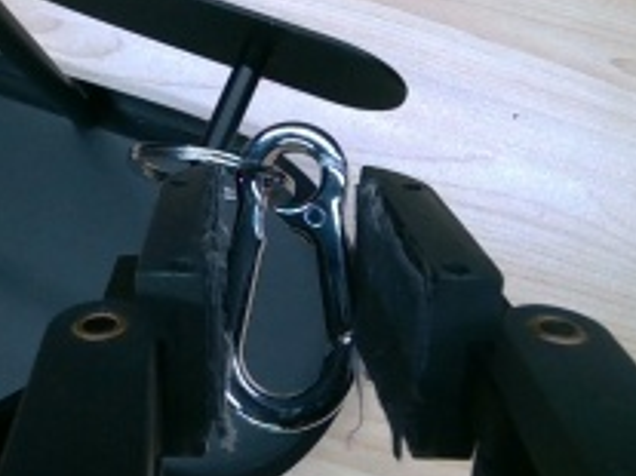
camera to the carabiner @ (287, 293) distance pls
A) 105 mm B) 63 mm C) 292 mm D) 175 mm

C) 292 mm

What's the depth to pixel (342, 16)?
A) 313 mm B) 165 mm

A) 313 mm

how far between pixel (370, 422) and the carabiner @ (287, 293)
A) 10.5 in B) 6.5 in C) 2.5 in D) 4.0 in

C) 2.5 in

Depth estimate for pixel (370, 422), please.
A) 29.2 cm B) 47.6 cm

A) 29.2 cm

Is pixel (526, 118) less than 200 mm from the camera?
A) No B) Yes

A) No

